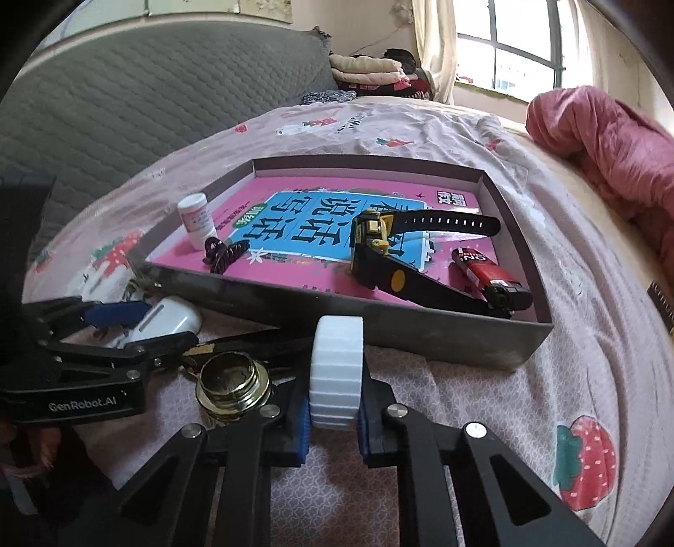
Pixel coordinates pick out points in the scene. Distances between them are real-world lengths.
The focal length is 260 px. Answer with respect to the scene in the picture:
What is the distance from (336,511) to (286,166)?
0.35m

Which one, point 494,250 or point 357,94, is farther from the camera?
point 357,94

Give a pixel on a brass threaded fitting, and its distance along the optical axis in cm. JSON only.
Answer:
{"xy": [234, 387], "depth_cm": 9.8}

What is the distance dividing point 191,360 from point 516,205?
1.065 feet

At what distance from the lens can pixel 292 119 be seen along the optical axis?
0.64 m

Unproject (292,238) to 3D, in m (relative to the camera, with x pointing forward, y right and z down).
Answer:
(0.204, -0.034, -0.045)

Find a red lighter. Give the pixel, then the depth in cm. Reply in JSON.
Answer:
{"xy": [489, 274], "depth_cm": 11.7}

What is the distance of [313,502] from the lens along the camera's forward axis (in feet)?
0.28

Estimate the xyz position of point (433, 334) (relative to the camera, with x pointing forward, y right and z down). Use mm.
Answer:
(114, 47, 19)

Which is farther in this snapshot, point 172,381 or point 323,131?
point 323,131

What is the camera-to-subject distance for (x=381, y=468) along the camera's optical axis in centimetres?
9.5

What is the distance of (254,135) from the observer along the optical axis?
54.1 cm

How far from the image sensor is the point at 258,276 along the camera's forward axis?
17.8 centimetres

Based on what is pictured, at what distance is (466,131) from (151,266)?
2.320 feet

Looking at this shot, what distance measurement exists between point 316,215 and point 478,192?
0.613 feet

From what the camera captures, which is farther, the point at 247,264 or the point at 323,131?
the point at 323,131

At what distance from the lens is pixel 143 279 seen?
177mm

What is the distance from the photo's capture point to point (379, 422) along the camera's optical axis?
0.07 m

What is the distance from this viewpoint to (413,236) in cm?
19.6

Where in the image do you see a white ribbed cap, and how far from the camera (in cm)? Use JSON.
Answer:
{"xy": [337, 375], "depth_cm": 8.7}
